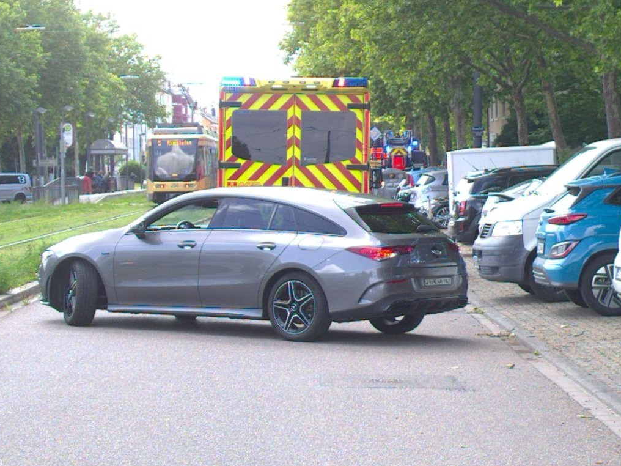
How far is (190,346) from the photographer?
1862 cm

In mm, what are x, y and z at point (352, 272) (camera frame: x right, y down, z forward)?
(389, 363, 19317)

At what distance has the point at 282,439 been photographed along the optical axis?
12.3 m

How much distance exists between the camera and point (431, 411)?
1384 cm

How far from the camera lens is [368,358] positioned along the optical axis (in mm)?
17771

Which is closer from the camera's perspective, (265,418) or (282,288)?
(265,418)

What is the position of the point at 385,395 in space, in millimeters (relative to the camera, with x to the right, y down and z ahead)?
(531, 1136, 14741)

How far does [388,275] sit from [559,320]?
12.5 feet

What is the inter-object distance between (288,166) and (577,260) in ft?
26.1

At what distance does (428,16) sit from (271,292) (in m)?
42.8

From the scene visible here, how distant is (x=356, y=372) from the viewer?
16.6 meters

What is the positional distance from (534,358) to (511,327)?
3580 millimetres

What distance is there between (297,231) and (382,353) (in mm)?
1844

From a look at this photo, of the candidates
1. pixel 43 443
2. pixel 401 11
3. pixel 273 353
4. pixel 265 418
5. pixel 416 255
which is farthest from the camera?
pixel 401 11

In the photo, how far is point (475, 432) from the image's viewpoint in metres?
12.8

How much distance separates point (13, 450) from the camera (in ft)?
38.4

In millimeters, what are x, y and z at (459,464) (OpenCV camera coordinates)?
(805, 1242, 11309)

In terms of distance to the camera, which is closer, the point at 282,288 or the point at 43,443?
the point at 43,443

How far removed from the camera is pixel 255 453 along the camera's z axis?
38.5 ft

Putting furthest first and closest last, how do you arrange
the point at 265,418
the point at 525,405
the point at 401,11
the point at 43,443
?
the point at 401,11, the point at 525,405, the point at 265,418, the point at 43,443

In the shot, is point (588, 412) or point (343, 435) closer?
point (343, 435)

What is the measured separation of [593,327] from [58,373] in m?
7.02

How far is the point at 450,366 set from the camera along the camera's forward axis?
17329mm
